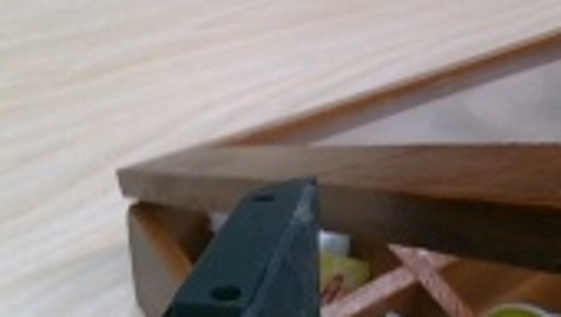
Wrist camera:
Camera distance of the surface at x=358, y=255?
Around 0.235 metres.
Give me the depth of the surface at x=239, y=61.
Around 0.373 metres.
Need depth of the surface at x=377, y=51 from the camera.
Around 0.394 metres.
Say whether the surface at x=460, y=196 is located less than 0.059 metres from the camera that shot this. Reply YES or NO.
NO.
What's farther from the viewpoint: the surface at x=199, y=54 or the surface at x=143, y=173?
The surface at x=199, y=54.
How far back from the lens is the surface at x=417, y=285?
Around 0.214 metres.
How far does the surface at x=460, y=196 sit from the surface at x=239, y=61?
Around 0.291 metres.
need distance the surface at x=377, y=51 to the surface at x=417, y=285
Around 0.204 metres.
